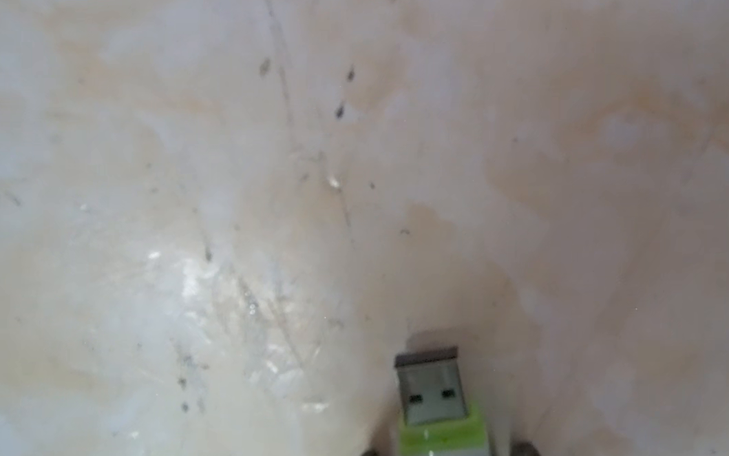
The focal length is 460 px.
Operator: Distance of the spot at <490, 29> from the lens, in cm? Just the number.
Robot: 6.7
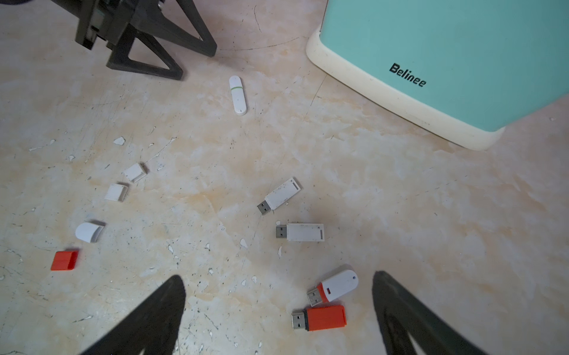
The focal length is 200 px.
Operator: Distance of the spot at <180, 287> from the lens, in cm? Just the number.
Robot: 9.4
